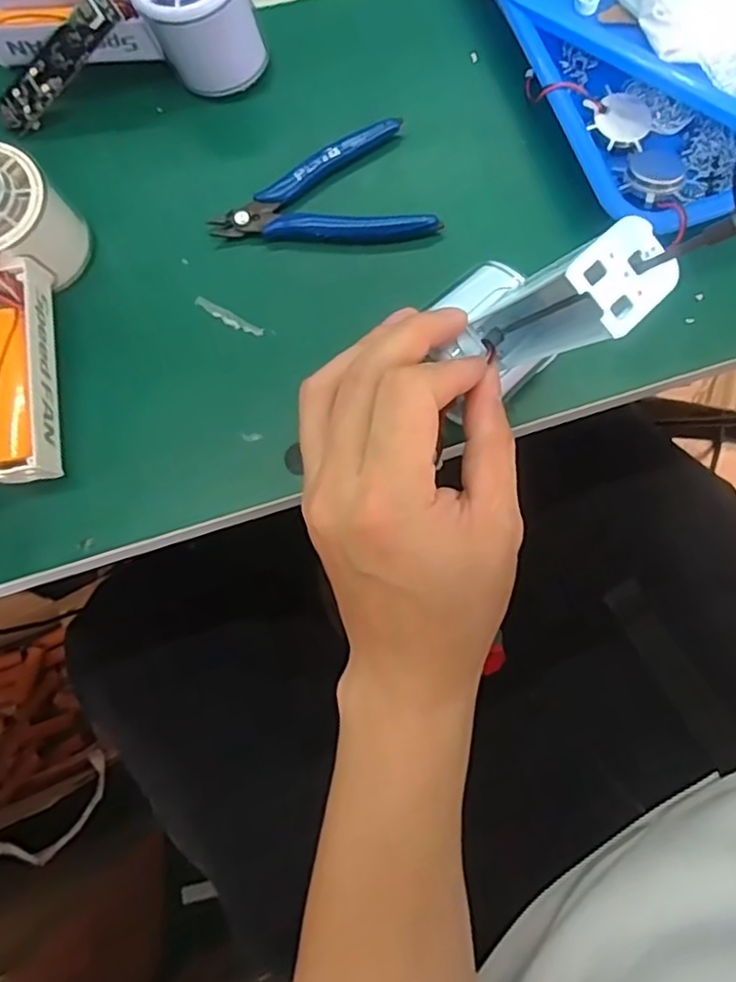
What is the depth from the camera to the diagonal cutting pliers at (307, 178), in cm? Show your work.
Opposite edges: (210, 223), (442, 226)
Real size across the view ≈ 12.7 cm
Size in pixels = sqrt((442 - 210)^2 + (226 - 223)^2) = 232 px
Focal length ≈ 670 px
Distance from the camera = focal length * real size / size in pixels = 670 * 12.7 / 232 = 36.7 cm
